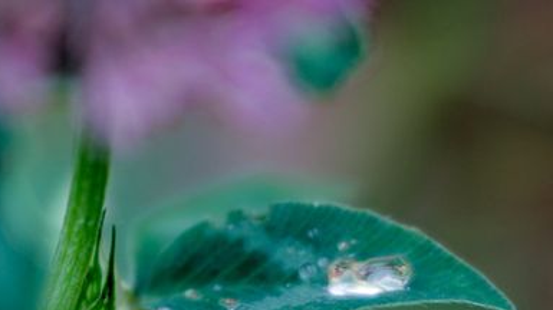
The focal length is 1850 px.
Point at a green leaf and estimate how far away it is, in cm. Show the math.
Position in the image: (305, 271)
Endpoints: (138, 283), (500, 292)
Span in the image = sqrt((500 - 138)**2 + (292 - 283)**2) = 362 px
Physical span ~ 2.2 cm
Distance from the camera = focal length * physical span / span in the image = 1850 * 2.2 / 362 = 11.2 cm
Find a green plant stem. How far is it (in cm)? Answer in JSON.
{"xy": [72, 247], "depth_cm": 10.4}
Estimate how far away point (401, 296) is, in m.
0.106
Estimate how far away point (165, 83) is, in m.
0.106
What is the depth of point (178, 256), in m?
0.114
